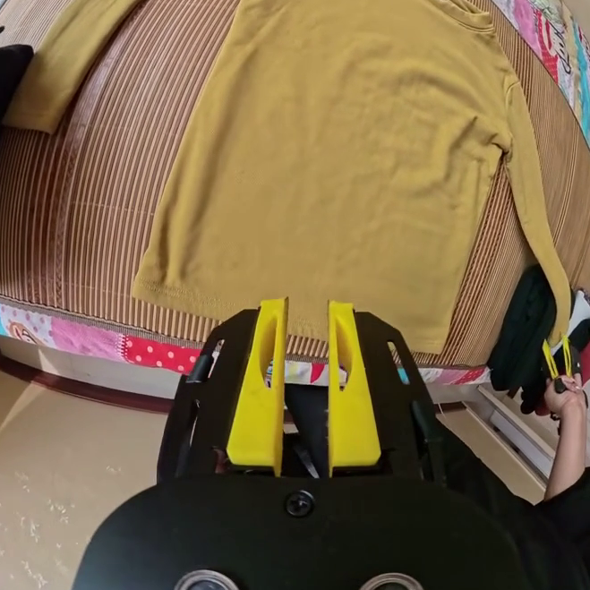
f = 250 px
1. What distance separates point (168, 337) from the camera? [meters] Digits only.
0.353
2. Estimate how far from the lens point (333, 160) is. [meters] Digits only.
0.325
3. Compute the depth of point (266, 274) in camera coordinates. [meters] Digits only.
0.351
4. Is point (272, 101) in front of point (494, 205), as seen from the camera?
Yep
